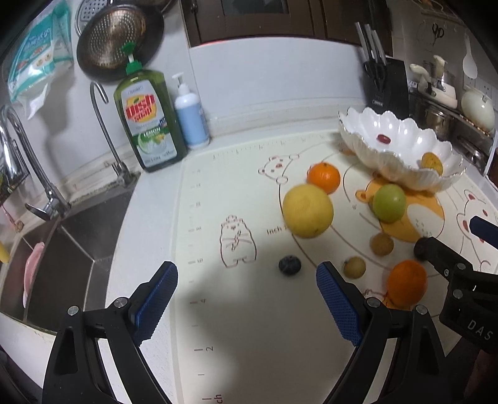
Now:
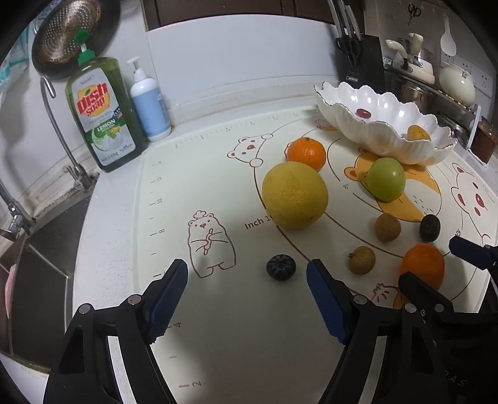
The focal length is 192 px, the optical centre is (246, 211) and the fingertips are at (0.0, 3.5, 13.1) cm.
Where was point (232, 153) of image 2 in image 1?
[262, 169]
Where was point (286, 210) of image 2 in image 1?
[298, 223]
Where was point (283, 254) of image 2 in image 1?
[292, 255]
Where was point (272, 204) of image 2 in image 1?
[288, 217]
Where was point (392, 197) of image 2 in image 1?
[393, 219]
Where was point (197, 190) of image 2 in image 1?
[231, 198]
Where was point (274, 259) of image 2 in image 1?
[285, 258]
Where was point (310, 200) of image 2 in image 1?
[317, 217]
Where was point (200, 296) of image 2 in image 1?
[225, 282]
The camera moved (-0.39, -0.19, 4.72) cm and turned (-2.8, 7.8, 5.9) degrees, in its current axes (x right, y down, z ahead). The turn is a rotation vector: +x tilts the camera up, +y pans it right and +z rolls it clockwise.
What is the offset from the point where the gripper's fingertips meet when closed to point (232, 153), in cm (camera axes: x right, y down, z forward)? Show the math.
In image 1: (262, 169)
Lens distortion: small
With the camera's turn undone = (262, 169) rotated by (2.8, -7.8, -5.9) degrees = (231, 159)
Disparity in y = 159 - 153 = 6 px, too small to triangulate
Depth by eye ≈ 26.9 cm
Right of the camera ≈ -2.0 cm
Down from the camera ≈ -8.5 cm
From the fingertips = (right, down, depth) - fingertips = (-2.0, -8.5, 26.9) - (0.0, 3.5, 13.1) = (-2.0, -12.0, 13.8) cm
Would closing now pinch that exact spot? no
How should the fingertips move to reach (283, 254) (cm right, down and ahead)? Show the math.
In image 1: (292, 255)
Lens distortion: too large to triangulate
Depth by eye ≈ 14.2 cm
Right of the camera ≈ 2.8 cm
Down from the camera ≈ 3.4 cm
From the fingertips = (right, down, depth) - fingertips = (2.8, 3.4, 14.2) - (0.0, 3.5, 13.1) = (2.8, -0.1, 1.1) cm
Would closing now pinch that exact spot? maybe
